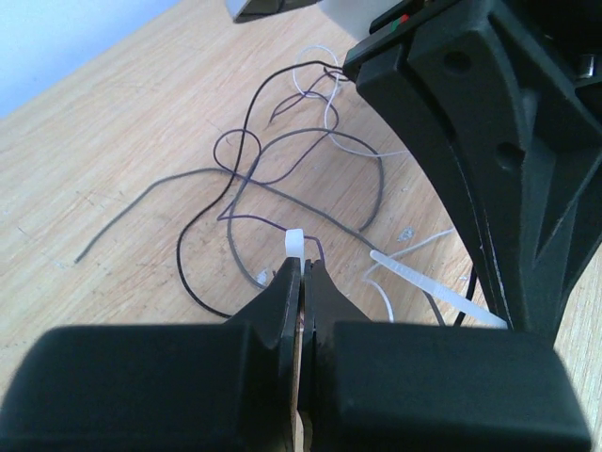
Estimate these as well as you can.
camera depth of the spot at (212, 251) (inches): 11.9
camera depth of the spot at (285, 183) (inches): 13.2
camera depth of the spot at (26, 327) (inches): 11.1
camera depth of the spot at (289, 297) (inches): 3.9
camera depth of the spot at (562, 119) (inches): 4.5
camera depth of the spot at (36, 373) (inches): 1.2
